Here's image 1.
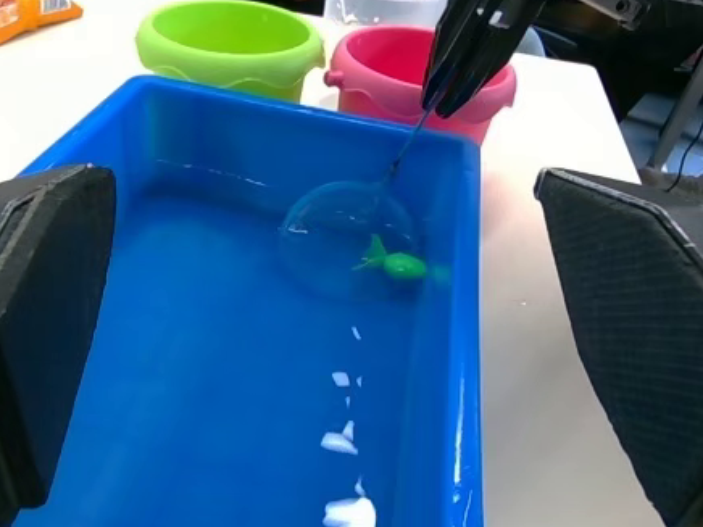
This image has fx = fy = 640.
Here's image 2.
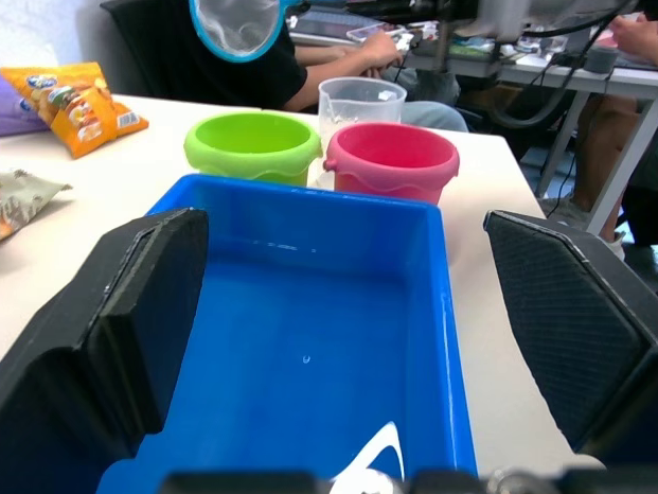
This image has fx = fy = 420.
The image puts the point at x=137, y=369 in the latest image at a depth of 6 cm.
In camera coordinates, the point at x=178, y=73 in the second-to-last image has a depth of 38 cm.
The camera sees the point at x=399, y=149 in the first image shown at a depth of 34 cm.
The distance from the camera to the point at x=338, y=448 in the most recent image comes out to 22 cm.
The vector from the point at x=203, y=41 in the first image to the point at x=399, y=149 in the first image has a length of 22 cm.
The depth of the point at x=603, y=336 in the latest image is 6 cm.
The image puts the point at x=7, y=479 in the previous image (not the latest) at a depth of 7 cm.
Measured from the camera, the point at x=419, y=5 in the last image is 33 cm away.
